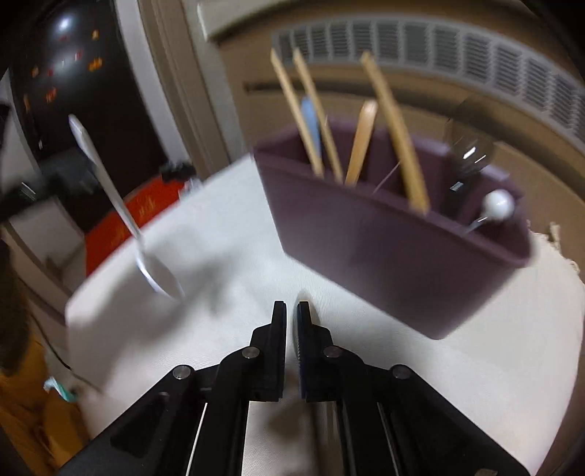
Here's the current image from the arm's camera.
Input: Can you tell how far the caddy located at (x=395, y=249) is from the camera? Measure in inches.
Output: 4.8 in.
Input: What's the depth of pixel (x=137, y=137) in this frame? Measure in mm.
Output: 1352 mm.
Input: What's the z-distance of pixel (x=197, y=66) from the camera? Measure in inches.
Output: 14.4 in.
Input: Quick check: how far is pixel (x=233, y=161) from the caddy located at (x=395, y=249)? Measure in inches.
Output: 22.9 in.
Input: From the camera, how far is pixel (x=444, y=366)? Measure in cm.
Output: 12.9 cm.
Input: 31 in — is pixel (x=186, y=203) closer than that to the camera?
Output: Yep.
